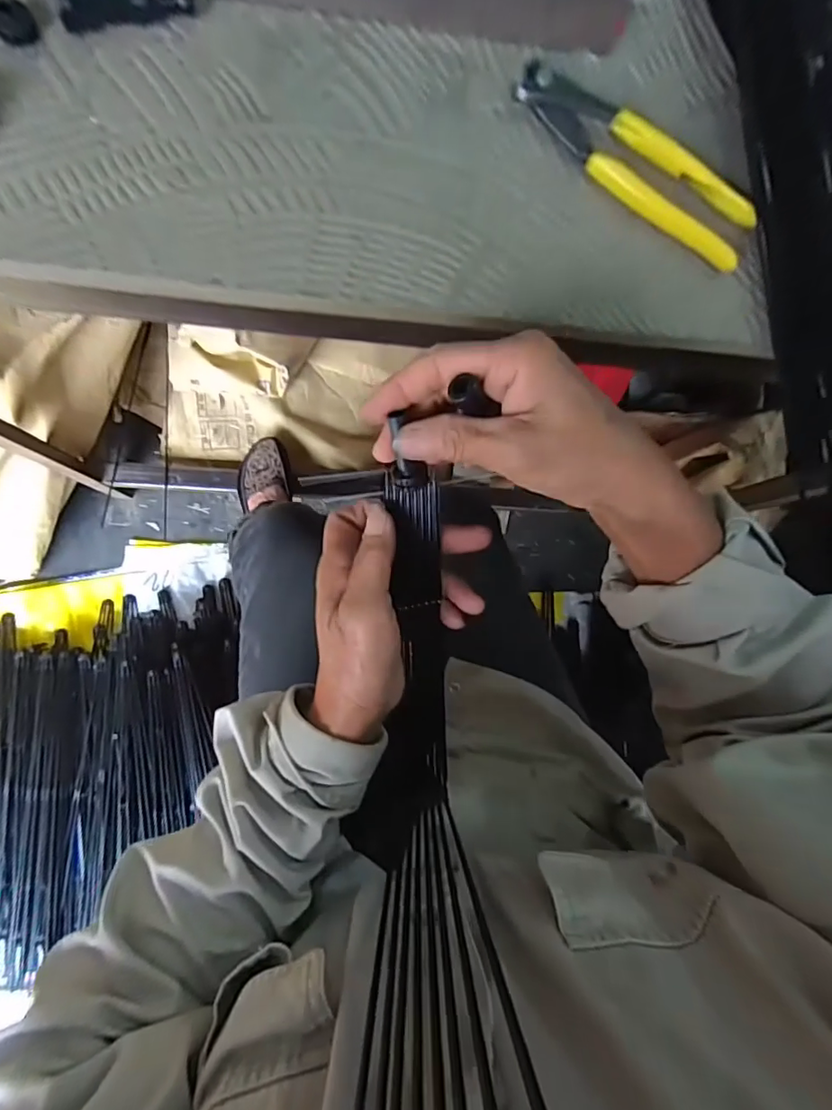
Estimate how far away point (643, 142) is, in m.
0.30
